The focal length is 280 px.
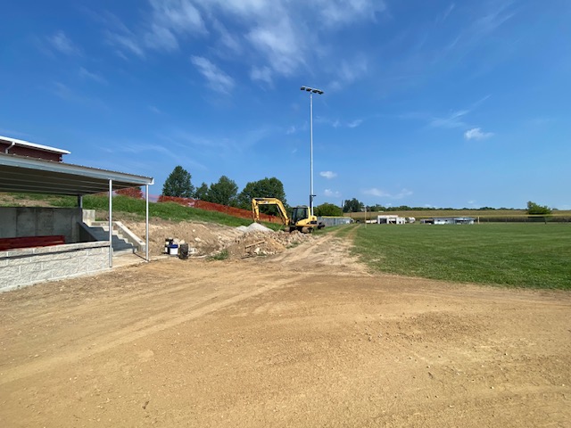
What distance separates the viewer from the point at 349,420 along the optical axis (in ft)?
9.12

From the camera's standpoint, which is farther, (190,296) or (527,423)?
(190,296)

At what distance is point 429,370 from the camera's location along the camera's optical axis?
12.0 feet

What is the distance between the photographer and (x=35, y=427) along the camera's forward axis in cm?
275

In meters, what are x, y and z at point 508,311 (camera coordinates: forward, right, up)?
(5.89, 4.63, -2.02)

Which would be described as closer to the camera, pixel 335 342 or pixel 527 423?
pixel 527 423

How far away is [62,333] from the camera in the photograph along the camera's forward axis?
16.3 feet

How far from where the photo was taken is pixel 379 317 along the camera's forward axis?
18.3 ft

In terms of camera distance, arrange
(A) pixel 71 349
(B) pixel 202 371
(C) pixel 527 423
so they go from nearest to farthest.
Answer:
(C) pixel 527 423, (B) pixel 202 371, (A) pixel 71 349

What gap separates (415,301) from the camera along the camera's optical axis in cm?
667

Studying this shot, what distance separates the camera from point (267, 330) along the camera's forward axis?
5.06 meters

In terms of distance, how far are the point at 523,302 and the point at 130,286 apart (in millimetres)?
10217

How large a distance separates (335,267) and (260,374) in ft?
27.8

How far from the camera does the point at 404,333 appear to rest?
4844 mm

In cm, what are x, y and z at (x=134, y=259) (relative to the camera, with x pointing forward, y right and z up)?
(1285, -684, -208)

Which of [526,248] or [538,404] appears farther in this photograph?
[526,248]

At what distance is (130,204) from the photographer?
78.0 ft

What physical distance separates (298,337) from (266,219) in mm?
43663

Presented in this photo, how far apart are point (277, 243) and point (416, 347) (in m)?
14.0

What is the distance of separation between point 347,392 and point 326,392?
0.23m

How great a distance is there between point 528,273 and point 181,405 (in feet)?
37.9

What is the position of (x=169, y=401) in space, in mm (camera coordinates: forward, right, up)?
(3109, -1264, -2054)

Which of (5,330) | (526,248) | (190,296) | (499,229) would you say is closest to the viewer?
(5,330)
